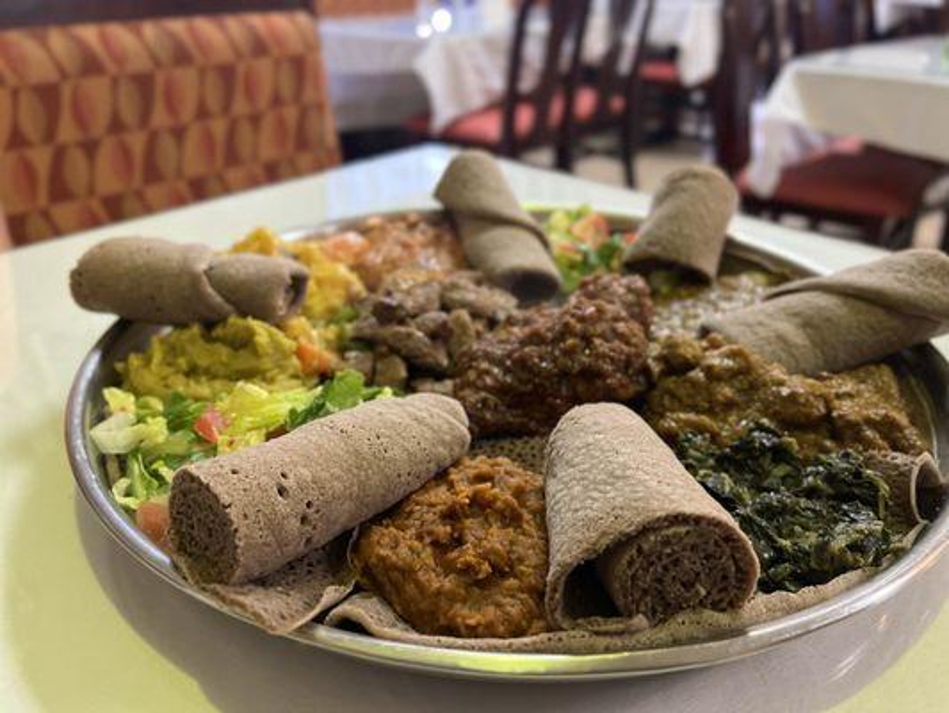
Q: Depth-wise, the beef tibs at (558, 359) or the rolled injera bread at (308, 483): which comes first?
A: the rolled injera bread
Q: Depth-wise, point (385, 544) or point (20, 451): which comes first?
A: point (385, 544)
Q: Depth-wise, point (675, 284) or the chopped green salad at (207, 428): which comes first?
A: the chopped green salad at (207, 428)
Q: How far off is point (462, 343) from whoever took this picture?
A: 637 millimeters
